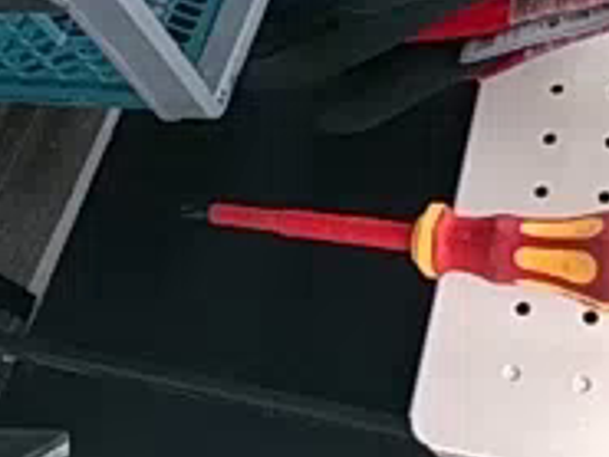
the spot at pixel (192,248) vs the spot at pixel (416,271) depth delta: 0.059 m
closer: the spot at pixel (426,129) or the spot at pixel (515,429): The spot at pixel (515,429)
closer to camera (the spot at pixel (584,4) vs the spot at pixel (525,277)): The spot at pixel (525,277)
